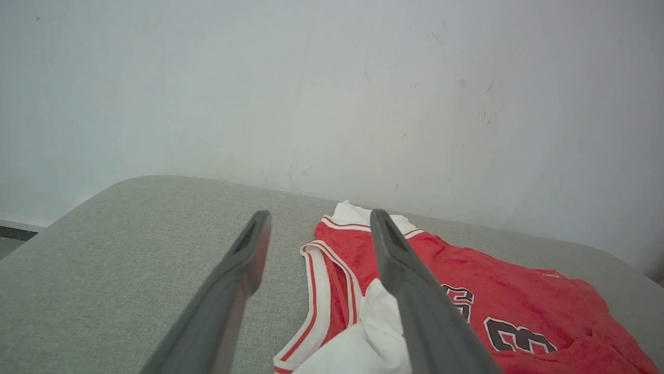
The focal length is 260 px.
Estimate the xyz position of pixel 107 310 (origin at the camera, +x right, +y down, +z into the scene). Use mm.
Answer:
(-191, 113, 212)

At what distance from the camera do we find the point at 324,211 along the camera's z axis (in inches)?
16.71

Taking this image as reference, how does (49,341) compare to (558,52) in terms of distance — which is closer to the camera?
(49,341)

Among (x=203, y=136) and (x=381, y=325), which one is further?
(x=203, y=136)

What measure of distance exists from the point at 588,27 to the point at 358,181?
56.5 centimetres

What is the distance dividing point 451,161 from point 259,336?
55.5cm

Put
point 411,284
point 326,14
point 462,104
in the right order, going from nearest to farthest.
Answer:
point 411,284, point 326,14, point 462,104

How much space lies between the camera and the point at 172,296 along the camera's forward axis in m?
0.23

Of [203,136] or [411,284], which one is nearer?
[411,284]

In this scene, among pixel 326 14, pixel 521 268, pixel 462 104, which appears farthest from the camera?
pixel 462 104

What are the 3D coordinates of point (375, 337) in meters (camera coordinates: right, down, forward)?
(0.038, 0.130, 0.210)

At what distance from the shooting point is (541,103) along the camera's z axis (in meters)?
0.55

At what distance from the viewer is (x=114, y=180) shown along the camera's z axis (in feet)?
2.06

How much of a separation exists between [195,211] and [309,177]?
0.980 ft

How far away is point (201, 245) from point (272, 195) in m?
0.17

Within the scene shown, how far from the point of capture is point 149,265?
10.34 inches

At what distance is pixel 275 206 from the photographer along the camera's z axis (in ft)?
1.36

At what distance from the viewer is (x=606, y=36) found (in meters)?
0.49

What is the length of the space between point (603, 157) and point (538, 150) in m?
0.19

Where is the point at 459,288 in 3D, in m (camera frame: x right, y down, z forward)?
(0.156, 0.129, 0.303)

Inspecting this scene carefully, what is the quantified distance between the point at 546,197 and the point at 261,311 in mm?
770

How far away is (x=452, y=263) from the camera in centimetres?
34.7

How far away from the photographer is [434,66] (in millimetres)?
513
